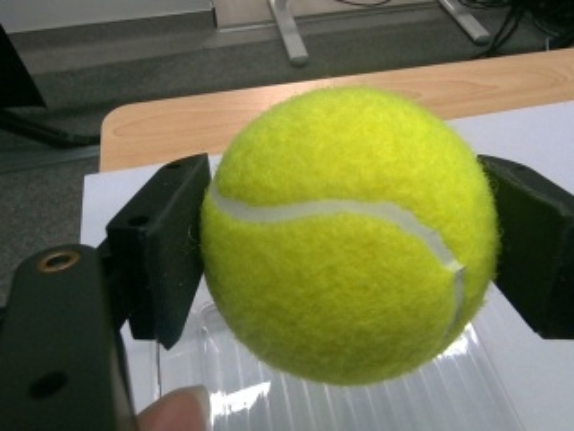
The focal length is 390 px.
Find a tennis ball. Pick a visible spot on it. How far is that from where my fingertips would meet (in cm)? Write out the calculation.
Where the fingertips would meet: pixel (332, 198), depth ≈ 10.8 cm
Tennis ball: pixel (348, 234), depth ≈ 7.4 cm
Forward = object depth - fingertip depth = 7.4 - 10.8 = -3.4 cm
Right of the fingertips ≈ 0.2 cm
Down from the fingertips ≈ 0.8 cm
Distance = √(forward² + right² + down²) = √((-3.4)² + 0.2² + 0.8²) = 3.5 cm
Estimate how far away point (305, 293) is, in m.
0.077
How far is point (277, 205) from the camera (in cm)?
7.9
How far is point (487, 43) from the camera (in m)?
1.643
